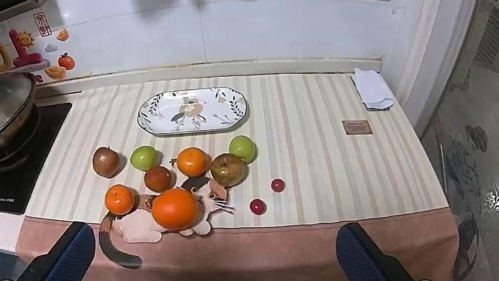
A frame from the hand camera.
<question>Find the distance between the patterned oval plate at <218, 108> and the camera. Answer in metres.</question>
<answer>~0.744 metres</answer>
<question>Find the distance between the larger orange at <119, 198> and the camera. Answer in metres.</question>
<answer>~0.550 metres</answer>
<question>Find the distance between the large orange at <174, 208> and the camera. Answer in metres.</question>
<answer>~0.499 metres</answer>
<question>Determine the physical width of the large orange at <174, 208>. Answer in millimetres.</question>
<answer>~83 millimetres</answer>
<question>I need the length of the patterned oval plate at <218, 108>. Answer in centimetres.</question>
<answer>~28.0 centimetres</answer>
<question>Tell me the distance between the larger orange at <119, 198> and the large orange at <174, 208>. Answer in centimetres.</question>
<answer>~12.9 centimetres</answer>
